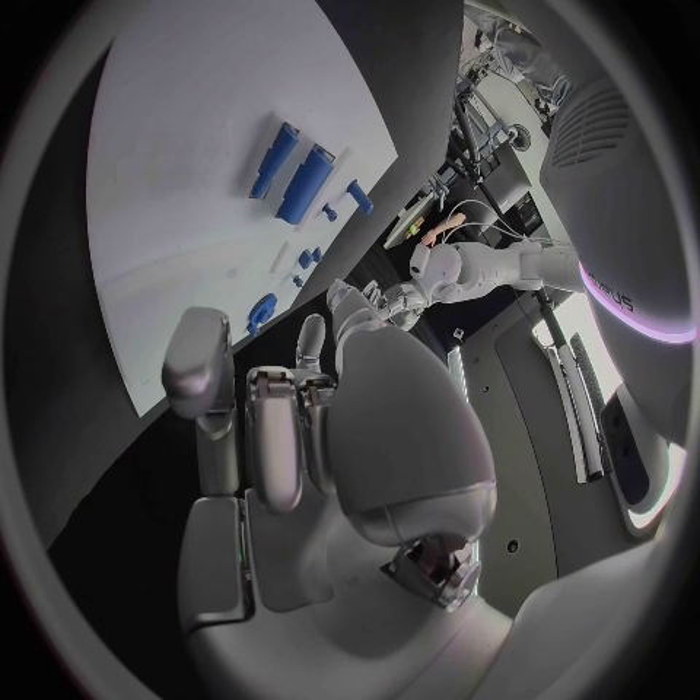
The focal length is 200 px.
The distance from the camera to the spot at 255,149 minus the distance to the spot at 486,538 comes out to -80.4 cm.
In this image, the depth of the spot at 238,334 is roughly 33.7 cm.
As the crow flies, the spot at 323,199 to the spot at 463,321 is 279.6 cm.
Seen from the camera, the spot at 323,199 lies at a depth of 22.0 cm.
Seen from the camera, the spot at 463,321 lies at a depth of 245.1 cm.
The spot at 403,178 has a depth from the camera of 40.2 cm.
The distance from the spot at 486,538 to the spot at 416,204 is 202.6 cm.
